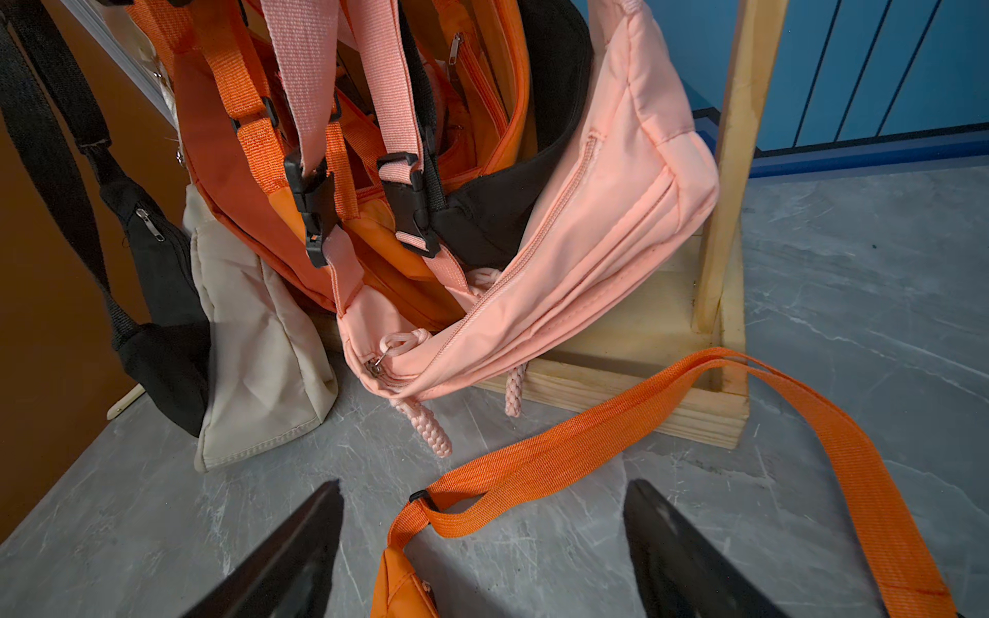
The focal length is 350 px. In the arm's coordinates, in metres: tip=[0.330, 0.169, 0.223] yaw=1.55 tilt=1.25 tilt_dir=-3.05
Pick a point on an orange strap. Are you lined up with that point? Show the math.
Orange strap: at (562, 455)
Spot straight below the gripper: (582, 599)
Gap right in the picture ≈ 0.003 m
Gap up in the picture ≈ 0.078 m
Picture right, in the arm's axes = (cos(yaw), sin(yaw)) = (cos(1.55), sin(1.55)) = (0.021, 1.000)
Picture up, in the arm's axes = (-sin(yaw), cos(yaw)) = (-1.000, 0.021)
Move = gap right × picture right + gap up × picture up = 0.003 × (0.021, 1.000) + 0.078 × (-1.000, 0.021) = (-0.078, 0.005) m
Goal = tip + move = (0.330, 0.169) + (-0.078, 0.005) = (0.252, 0.174) m
Distance to move = √((-0.078)² + 0.005²) = 0.078 m
Lined up (within 0.02 m)? 0.078 ≥ 0.02, so no
